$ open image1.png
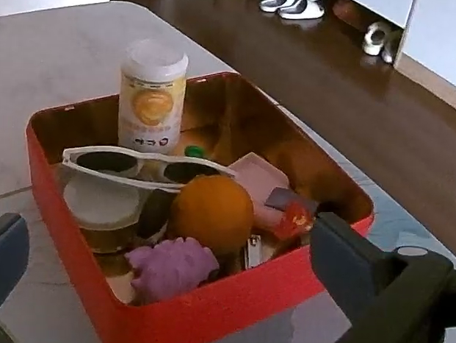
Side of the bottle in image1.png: left.
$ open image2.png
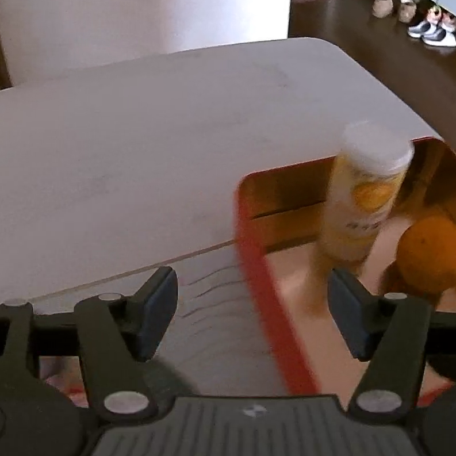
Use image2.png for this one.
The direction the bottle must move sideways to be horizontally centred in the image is left.
